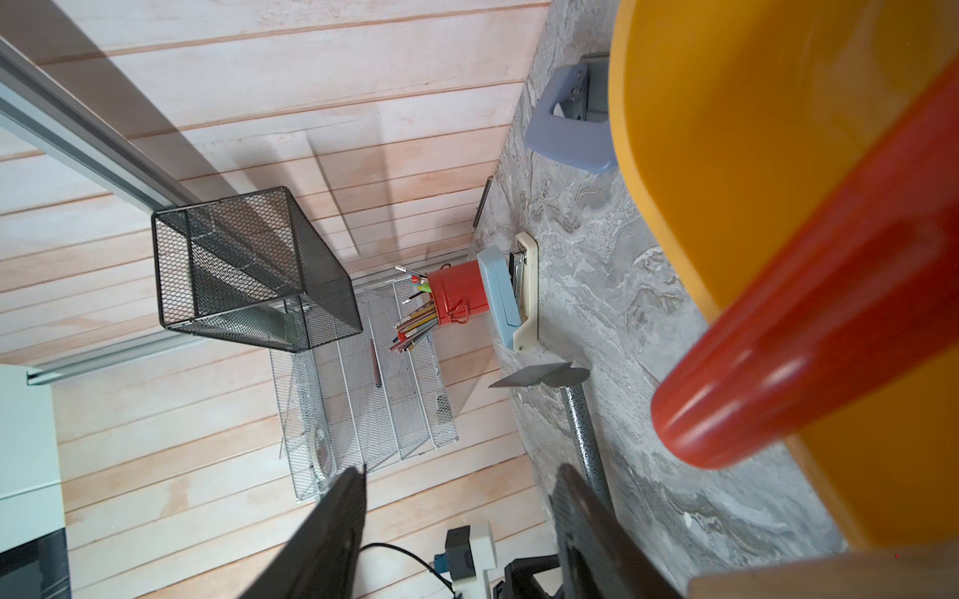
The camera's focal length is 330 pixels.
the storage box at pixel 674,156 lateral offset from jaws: right: 7.3 cm
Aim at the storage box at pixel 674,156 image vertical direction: up
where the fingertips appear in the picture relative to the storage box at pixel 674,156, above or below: below
